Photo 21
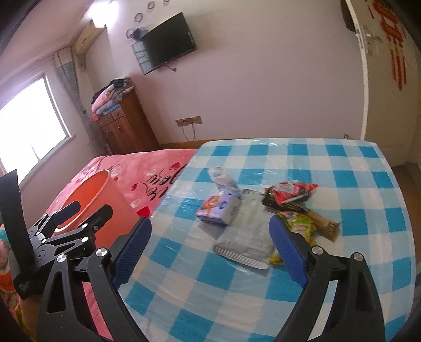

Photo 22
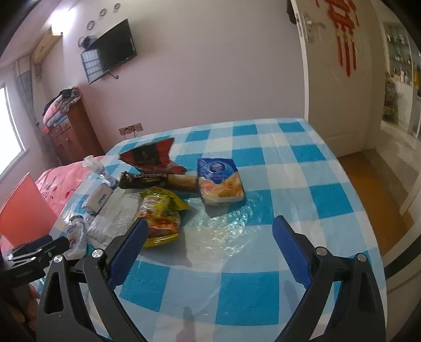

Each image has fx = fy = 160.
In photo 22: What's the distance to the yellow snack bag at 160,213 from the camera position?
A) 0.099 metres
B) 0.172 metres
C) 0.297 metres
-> B
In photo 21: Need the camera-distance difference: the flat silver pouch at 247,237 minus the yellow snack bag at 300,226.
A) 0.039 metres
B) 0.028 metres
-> A
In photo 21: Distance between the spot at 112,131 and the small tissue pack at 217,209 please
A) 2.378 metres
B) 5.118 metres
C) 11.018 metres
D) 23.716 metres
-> A
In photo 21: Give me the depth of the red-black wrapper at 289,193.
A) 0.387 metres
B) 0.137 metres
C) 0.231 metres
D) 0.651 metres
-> C
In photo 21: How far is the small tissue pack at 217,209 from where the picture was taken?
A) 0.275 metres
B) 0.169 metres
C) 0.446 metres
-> A
